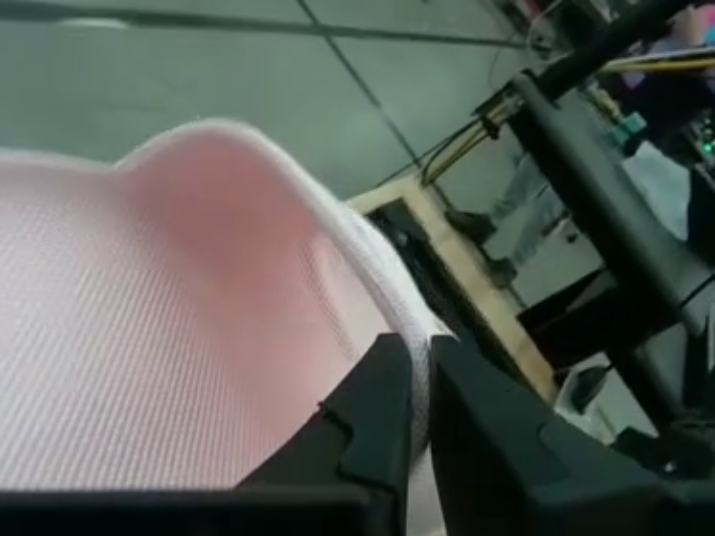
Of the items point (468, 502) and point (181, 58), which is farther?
point (181, 58)

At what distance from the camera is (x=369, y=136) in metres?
2.78

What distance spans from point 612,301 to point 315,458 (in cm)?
95.2

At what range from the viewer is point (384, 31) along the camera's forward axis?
140.96 inches

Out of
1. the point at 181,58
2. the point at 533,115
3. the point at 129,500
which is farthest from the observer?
the point at 181,58

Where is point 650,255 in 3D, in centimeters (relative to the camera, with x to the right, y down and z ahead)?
(41.9, -1.8, 88.2)

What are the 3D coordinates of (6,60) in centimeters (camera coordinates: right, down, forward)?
(-96.7, -57.4, 168.6)

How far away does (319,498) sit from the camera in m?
0.04

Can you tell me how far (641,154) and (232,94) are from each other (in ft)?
5.26

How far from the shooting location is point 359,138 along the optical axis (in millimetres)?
2716

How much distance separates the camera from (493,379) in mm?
85

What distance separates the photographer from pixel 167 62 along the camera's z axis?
84.38 inches

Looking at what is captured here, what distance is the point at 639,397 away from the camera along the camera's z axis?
896 mm

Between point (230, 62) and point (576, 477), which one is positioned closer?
point (576, 477)

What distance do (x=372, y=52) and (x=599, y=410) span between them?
2.85 meters

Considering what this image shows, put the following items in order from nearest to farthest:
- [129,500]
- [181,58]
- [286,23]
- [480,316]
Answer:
[129,500]
[480,316]
[181,58]
[286,23]

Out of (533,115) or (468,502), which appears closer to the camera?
(468,502)

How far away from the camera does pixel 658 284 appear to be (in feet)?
2.86

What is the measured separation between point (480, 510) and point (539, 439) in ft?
0.04

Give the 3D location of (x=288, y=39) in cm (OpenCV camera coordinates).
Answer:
(-31.3, -104.2, 279.4)

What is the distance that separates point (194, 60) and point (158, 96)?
0.31 metres

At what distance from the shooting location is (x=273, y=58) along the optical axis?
2.62 metres

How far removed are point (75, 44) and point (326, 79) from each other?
1.19 m
